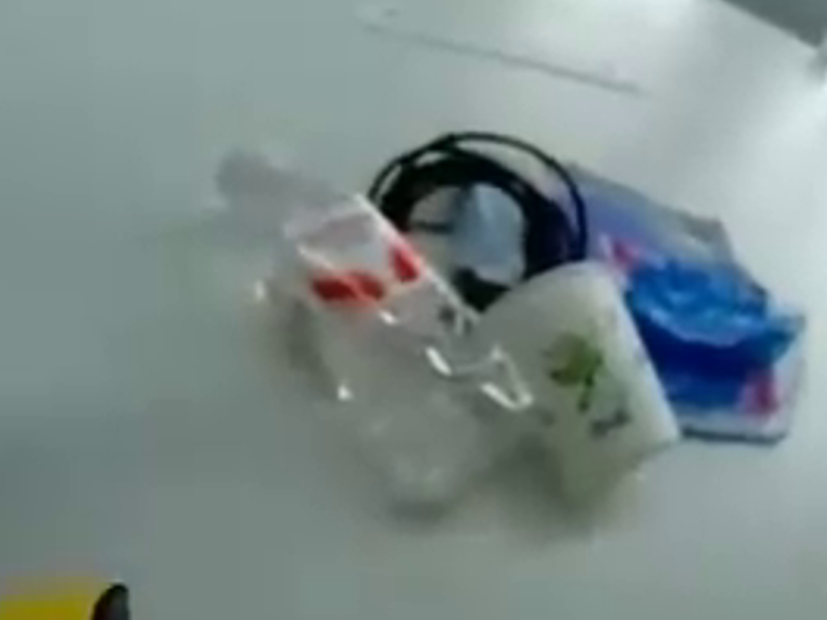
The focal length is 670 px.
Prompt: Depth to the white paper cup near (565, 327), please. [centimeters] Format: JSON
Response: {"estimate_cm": 25.9}

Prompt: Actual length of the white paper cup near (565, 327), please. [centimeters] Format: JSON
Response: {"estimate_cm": 8.1}

